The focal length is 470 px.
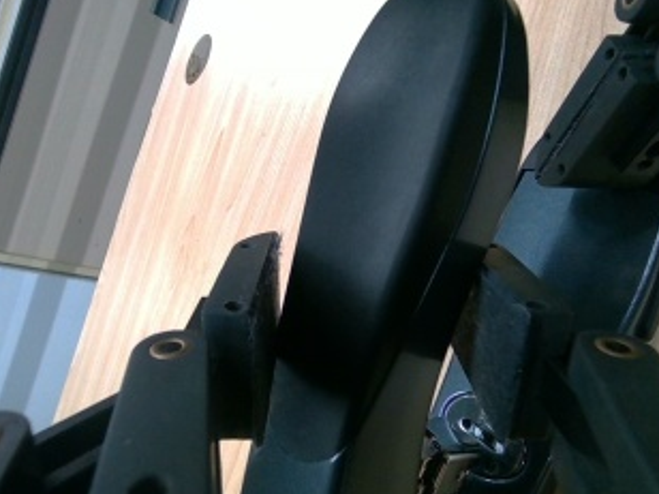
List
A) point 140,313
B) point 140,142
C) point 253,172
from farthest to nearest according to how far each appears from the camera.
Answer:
point 140,142
point 140,313
point 253,172

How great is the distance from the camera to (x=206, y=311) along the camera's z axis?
0.071m

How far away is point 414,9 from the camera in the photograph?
0.232 feet

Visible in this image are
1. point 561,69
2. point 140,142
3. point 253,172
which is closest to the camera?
point 561,69

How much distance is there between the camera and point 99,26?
130.9cm

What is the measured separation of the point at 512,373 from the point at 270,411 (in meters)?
0.041

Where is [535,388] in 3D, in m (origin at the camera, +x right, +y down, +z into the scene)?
(0.032, 0.022, 0.074)

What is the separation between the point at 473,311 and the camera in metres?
0.087

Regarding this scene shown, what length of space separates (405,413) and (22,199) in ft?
4.846

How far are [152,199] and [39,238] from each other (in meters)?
1.093

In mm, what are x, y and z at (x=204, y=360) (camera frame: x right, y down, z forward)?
(-18, 16, 66)

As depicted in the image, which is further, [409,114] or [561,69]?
[561,69]

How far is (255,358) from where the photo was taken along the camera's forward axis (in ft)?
0.242

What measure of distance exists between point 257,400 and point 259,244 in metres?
0.033

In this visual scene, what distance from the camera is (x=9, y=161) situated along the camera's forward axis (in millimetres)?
1225

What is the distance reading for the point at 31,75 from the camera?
1.223m

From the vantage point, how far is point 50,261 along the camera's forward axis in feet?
4.370

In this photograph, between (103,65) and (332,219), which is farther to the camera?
(103,65)

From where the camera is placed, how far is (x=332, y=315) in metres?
0.074

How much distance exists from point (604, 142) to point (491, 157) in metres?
0.065

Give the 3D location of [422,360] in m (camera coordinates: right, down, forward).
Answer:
(0.015, 0.018, 0.074)

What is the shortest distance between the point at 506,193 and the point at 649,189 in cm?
8.1

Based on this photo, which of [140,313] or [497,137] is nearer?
[497,137]
